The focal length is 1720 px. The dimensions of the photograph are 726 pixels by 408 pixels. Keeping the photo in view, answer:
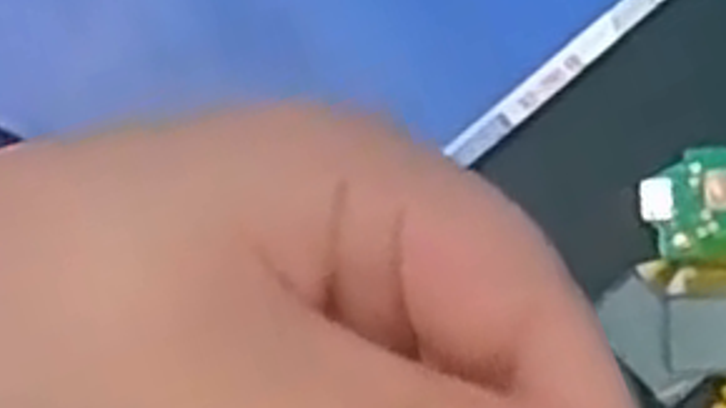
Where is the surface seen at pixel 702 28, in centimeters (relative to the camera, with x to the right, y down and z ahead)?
(6.2, -3.2, 31.1)

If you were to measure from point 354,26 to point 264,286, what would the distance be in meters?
0.10

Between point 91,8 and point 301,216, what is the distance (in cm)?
10.8

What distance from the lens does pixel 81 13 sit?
1.070 feet

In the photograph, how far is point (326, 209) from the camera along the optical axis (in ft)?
0.78

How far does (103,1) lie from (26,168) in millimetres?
85

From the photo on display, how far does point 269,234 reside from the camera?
0.762ft

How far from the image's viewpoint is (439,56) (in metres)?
0.31

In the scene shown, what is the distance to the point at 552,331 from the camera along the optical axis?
23.3 centimetres

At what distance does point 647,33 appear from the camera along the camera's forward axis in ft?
1.02

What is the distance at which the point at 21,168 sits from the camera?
0.814 feet

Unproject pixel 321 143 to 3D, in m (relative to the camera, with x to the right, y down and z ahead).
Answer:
(-0.006, -0.008, 0.243)

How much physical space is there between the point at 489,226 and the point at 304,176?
2.7cm

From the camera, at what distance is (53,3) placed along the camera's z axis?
32.8 cm

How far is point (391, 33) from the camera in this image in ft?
1.03

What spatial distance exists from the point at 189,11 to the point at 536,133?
70 mm

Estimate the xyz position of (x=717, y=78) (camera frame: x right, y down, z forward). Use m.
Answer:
(0.064, -0.023, 0.308)
